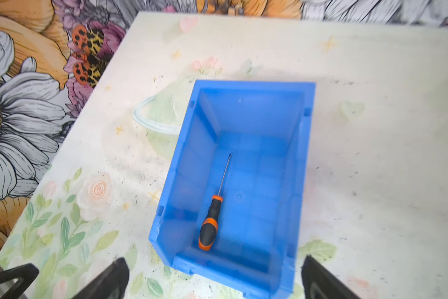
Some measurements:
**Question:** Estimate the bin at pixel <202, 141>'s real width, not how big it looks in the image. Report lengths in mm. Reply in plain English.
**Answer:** Side to side, the width of the bin at pixel <202, 141> is about 151 millimetres.

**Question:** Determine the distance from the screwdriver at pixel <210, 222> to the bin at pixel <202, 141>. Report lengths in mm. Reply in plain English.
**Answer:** The Euclidean distance from the screwdriver at pixel <210, 222> to the bin at pixel <202, 141> measures 119 millimetres.

